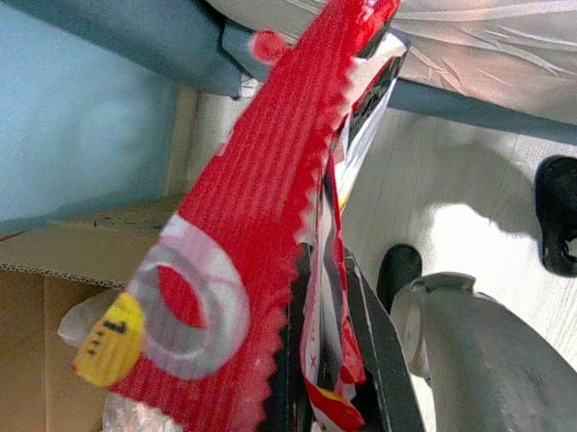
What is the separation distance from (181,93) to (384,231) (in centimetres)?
41.9

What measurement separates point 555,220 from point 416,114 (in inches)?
11.07

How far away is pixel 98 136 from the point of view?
0.441 meters

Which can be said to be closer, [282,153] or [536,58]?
[282,153]

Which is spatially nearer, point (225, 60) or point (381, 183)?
point (225, 60)

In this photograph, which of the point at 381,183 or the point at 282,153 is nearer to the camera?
the point at 282,153

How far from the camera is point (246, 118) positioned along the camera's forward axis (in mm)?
73

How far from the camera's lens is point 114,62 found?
429 millimetres

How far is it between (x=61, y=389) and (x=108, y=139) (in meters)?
0.297

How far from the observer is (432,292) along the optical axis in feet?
1.091

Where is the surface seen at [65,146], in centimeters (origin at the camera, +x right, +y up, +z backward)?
(-24.4, 7.4, -39.6)

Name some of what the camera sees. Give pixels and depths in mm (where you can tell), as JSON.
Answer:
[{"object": "red snack wrapper", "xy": [242, 234], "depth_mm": 67}, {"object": "cardboard box", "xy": [46, 261]}]

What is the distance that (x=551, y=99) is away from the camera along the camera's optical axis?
0.357 metres

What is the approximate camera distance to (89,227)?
36.2 cm

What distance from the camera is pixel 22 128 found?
343mm

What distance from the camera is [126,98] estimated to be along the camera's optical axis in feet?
1.545

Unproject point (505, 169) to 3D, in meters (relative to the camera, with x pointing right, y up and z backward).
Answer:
(0.357, 0.074, -0.605)

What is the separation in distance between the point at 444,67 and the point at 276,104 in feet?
1.114
